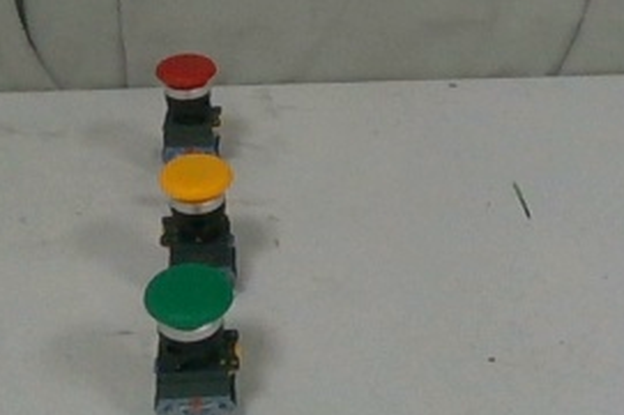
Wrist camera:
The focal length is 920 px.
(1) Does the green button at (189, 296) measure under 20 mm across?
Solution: No
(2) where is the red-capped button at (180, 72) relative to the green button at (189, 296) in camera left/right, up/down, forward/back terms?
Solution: 16 mm to the left, 109 mm up, 182 mm forward
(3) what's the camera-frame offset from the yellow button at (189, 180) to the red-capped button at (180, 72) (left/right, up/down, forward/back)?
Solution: 12 mm to the left, 63 mm up, 106 mm forward
